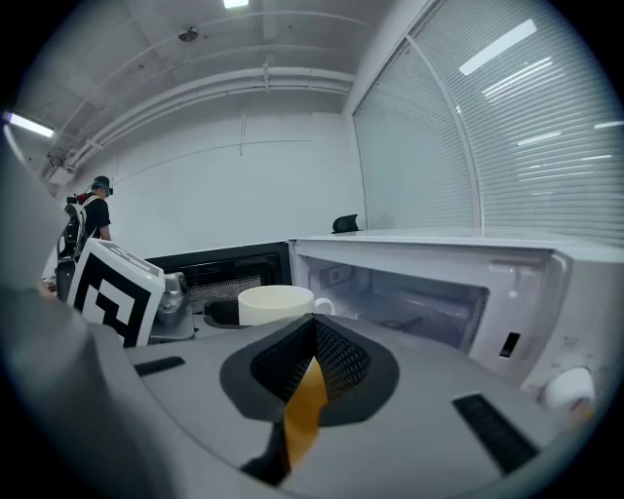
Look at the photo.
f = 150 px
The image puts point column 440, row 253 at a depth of 0.1 m.
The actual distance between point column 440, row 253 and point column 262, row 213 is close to 1.8 m.
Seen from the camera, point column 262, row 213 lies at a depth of 1.7 m.
